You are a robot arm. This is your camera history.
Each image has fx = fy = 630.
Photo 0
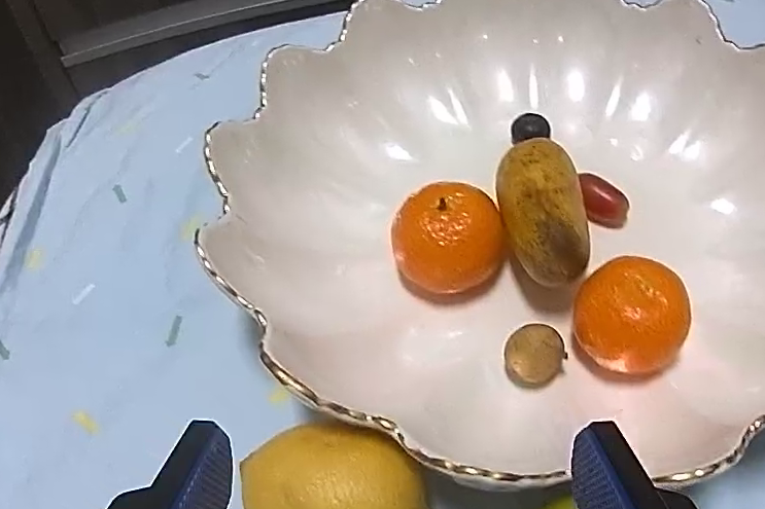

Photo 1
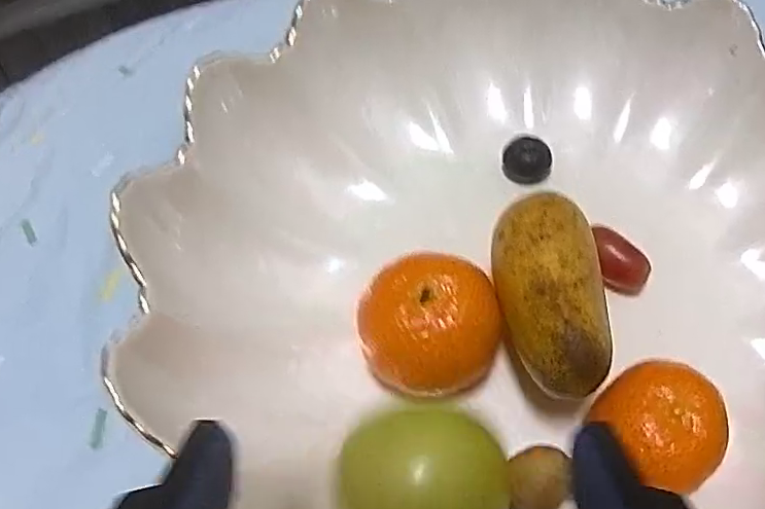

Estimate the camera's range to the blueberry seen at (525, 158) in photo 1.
From the lens, the blueberry seen at (525, 158) in photo 1 is about 25.6 cm away.
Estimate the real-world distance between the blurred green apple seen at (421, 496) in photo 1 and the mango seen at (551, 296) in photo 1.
A straight line from the blurred green apple seen at (421, 496) in photo 1 to the mango seen at (551, 296) in photo 1 would be 6.7 cm long.
